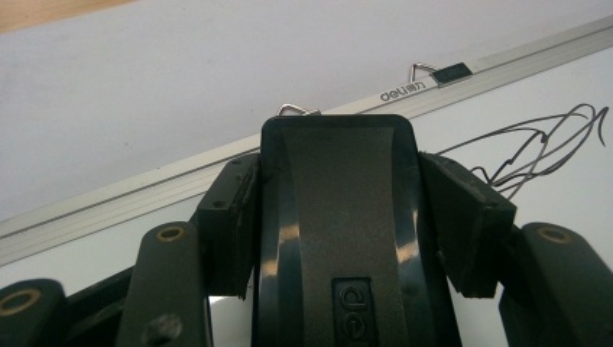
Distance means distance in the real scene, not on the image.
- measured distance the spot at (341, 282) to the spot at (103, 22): 21.0 centimetres
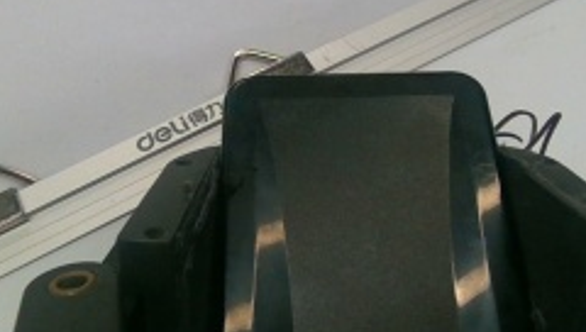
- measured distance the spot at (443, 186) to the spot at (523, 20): 8.6 centimetres
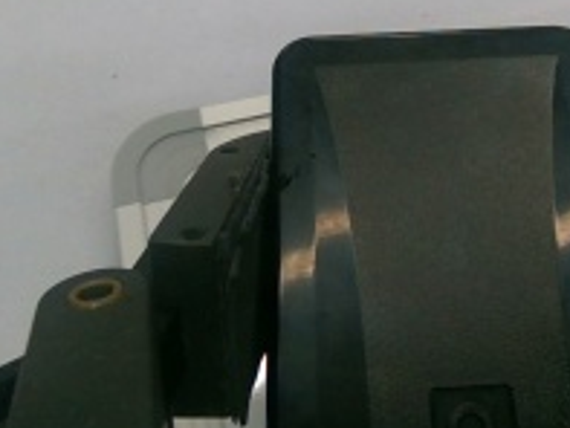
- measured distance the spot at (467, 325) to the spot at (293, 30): 14.6 centimetres
